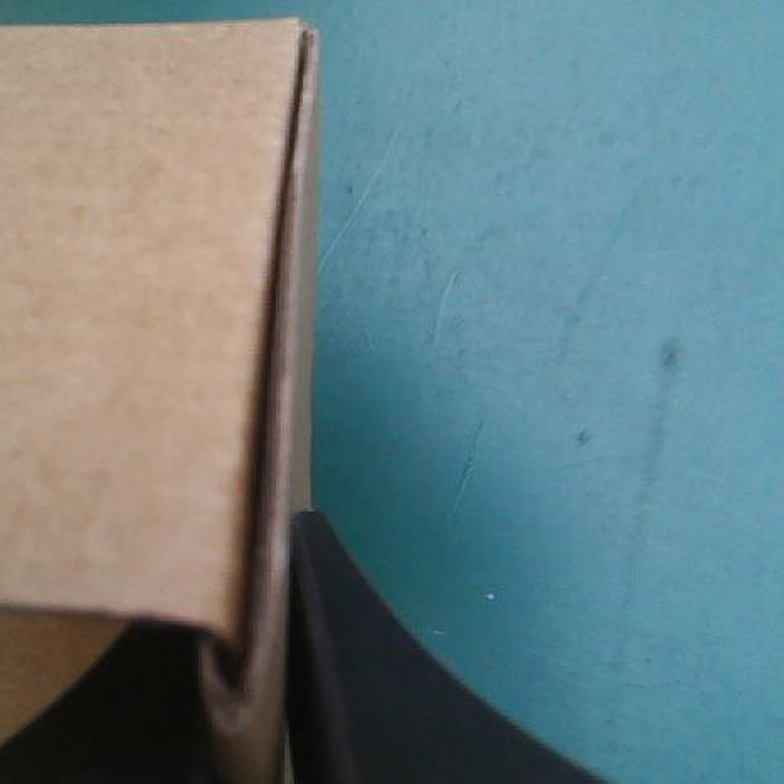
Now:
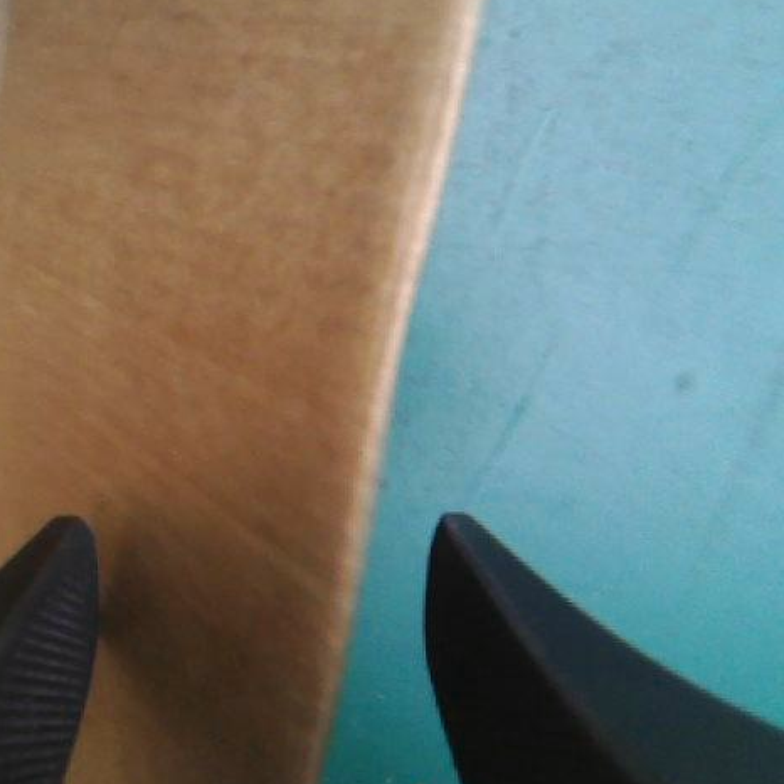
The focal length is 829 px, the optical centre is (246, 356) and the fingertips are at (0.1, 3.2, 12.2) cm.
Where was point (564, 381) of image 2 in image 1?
[495, 443]
